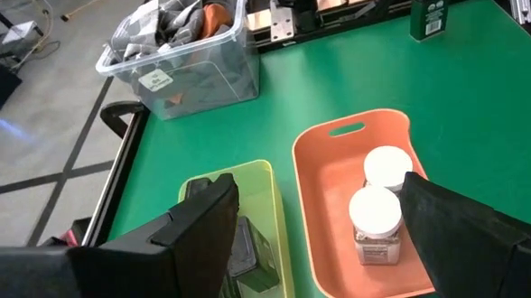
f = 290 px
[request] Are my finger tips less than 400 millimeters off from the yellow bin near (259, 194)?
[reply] Yes
